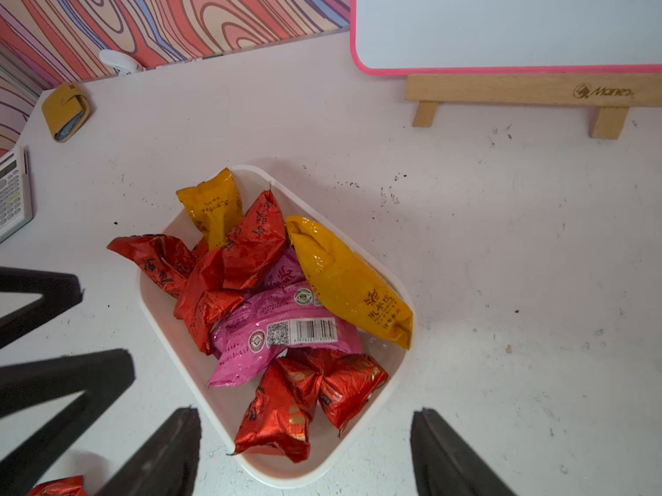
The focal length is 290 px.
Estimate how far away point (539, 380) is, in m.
0.226
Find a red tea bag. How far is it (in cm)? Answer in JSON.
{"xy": [256, 241], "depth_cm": 26.2}
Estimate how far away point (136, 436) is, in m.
0.293
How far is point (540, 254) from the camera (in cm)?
25.6
